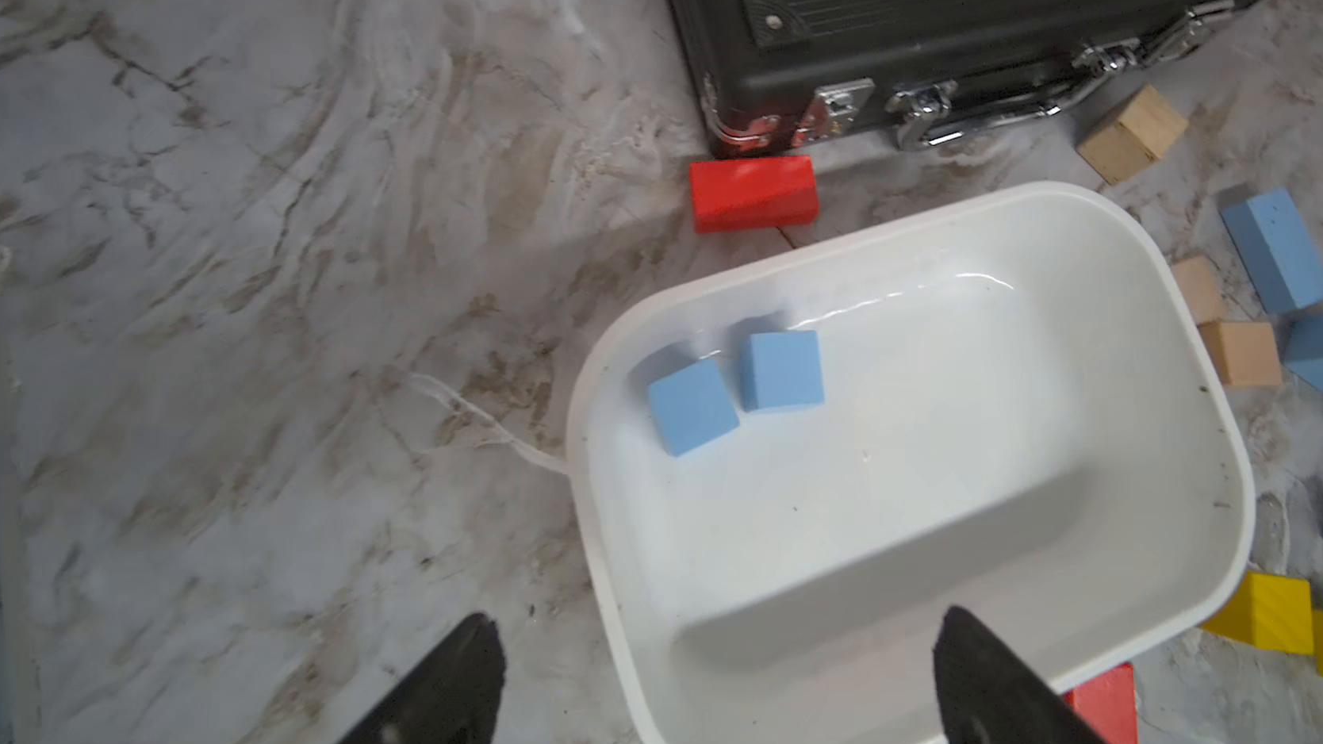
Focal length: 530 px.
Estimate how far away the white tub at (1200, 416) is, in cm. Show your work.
True span: about 24.6 cm
Opposite edges: (595, 593), (1224, 395)
Span in the image = sqrt((1224 - 595)^2 + (593 - 395)^2) = 659 px
Distance from the camera = focal length * true span / span in the image = 530 * 24.6 / 659 = 19.8 cm
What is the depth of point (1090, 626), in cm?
20.5
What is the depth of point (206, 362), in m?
0.224
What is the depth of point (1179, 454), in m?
0.223
